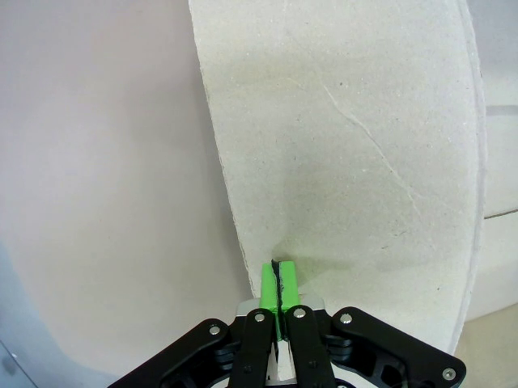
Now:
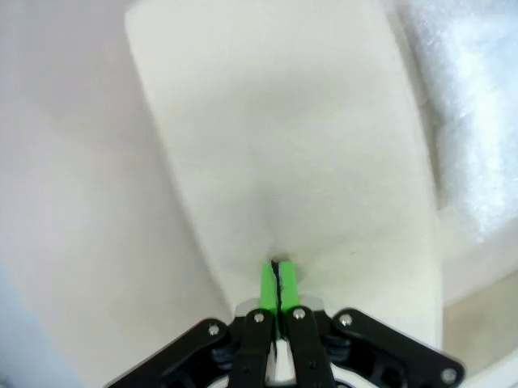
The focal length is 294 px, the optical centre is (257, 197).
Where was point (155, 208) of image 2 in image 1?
[161, 169]
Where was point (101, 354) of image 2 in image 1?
[79, 317]
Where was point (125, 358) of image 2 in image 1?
[103, 325]
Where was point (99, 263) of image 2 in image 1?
[90, 222]
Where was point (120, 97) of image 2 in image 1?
[141, 40]
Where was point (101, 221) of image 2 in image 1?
[98, 176]
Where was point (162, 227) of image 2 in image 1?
[165, 192]
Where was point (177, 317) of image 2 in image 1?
[166, 292]
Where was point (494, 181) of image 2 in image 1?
out of view
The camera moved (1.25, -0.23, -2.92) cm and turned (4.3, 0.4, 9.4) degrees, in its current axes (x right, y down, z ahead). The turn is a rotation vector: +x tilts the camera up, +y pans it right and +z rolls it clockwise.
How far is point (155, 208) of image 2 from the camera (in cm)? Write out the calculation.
Match in image 1: (161, 169)
Lens distortion: small
With the camera's turn undone = (161, 169) rotated by (-4.3, -0.4, -9.4) degrees = (157, 207)
Disparity in x = 157 − 155 = 2 px, too small to triangulate
Depth by eye ≈ 24.9 cm
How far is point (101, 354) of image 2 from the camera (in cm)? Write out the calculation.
Match in image 1: (79, 317)
Lens distortion: too large to triangulate
Depth by eye ≈ 31.6 cm
